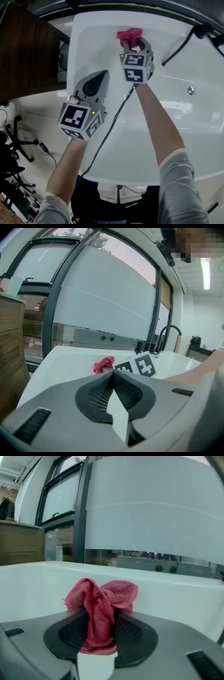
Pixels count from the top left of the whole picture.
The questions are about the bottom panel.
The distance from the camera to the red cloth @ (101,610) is 83 millimetres.
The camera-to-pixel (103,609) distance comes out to 83 millimetres.
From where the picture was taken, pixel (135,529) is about 527 millimetres away.
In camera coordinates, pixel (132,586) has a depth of 98 millimetres.
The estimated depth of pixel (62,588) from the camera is 119 millimetres.
